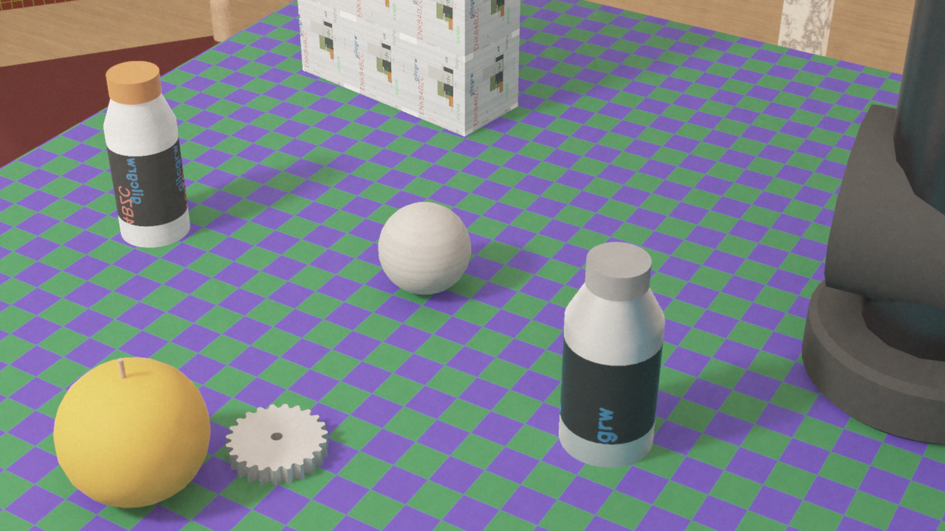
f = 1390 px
Distance of the spot at pixel [461, 415] from the lens? Tell me briefly. -> The z-distance from the camera to the spot at pixel [461, 415] is 71.5 centimetres.
Distance of the bottle at [611, 359] from the lens? Tell me briefly. -> The z-distance from the camera to the bottle at [611, 359] is 64.5 centimetres.
Distance of the ball at [424, 248] from the lens? Tell me briefly. -> The z-distance from the camera to the ball at [424, 248] is 76.9 centimetres.
